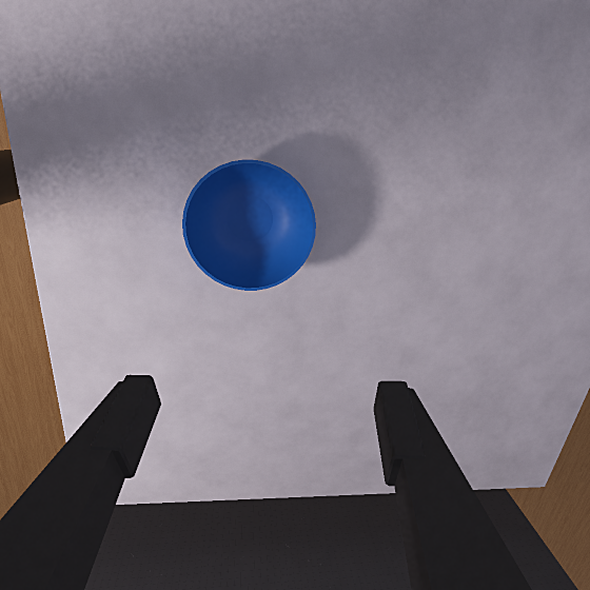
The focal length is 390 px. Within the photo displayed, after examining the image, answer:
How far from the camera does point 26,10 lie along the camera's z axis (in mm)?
320

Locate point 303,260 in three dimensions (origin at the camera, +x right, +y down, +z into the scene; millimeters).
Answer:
(9, -34, 382)

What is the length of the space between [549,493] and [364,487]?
2.084 meters

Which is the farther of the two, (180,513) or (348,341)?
(180,513)

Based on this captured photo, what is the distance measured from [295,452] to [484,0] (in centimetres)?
55.5

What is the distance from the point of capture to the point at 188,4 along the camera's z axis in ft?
1.087

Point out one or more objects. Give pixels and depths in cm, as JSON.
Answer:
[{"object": "bowl", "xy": [249, 224], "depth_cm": 40.8}]

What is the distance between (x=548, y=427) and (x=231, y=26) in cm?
66.3

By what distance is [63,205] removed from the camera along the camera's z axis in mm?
383

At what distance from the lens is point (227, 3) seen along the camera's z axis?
1.097ft

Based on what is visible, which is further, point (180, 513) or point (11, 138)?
point (180, 513)

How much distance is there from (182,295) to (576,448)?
2299 millimetres

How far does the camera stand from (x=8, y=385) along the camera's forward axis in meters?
1.450

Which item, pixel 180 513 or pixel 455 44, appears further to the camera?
pixel 180 513

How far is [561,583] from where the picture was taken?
1.937 ft

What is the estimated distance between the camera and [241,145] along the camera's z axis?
380mm

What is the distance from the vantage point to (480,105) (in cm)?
39.1

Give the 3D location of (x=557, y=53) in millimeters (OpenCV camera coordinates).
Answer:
(258, -237, 380)
